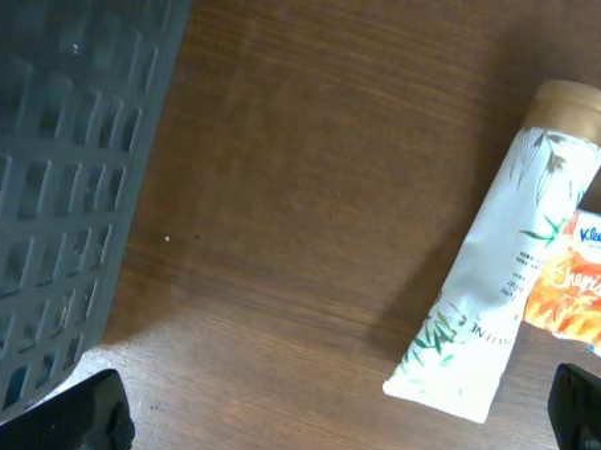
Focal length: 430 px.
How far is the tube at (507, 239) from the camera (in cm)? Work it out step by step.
Physical size ≈ 20.8 cm
Endpoints: (432, 407), (578, 83)
Size in pixels = √((578 − 432)² + (407 − 83)²) = 355 px
Distance = focal length × physical size / size in pixels = 430 × 20.8 / 355 = 25.2 cm
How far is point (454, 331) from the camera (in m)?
0.260
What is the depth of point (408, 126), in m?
0.285
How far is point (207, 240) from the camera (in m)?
0.304
